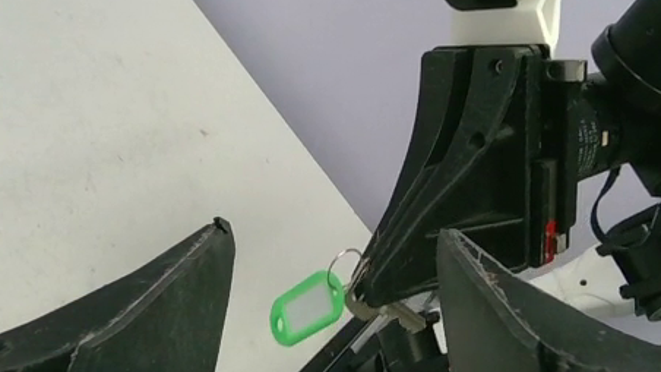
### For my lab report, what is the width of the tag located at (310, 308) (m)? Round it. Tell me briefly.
The span of the tag located at (310, 308) from edge to edge is 0.02m.

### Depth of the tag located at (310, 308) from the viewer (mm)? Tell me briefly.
The tag located at (310, 308) sits 237mm from the camera.

